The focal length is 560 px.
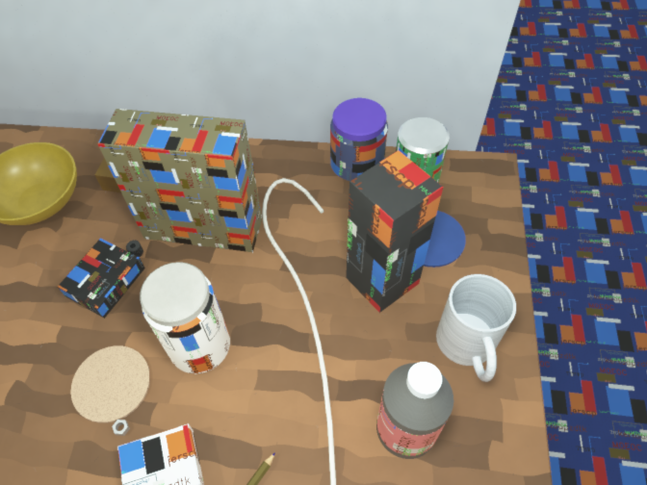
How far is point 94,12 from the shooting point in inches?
42.69

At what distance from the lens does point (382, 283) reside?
0.669 m

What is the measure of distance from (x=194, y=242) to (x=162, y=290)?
20.6cm

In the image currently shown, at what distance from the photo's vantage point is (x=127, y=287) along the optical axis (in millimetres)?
750

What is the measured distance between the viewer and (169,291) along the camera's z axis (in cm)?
58.7

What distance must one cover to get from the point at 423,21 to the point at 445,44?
0.067m

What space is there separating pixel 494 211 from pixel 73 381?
0.611 metres

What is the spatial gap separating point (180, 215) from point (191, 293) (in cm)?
18.3

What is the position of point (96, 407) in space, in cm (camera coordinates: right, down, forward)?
(-27.2, 19.8, 65.9)

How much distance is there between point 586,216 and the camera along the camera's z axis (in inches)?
76.44

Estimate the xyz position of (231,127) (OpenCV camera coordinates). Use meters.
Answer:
(-0.107, -0.134, 0.649)

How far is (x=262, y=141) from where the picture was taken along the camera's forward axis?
0.906m

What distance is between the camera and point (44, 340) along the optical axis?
2.339 ft

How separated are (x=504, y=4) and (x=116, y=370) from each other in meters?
0.866

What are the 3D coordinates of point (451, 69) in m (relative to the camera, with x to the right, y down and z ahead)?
(0.249, -0.339, 1.118)

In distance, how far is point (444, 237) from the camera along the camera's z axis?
0.790 meters

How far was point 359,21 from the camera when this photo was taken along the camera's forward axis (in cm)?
104.8
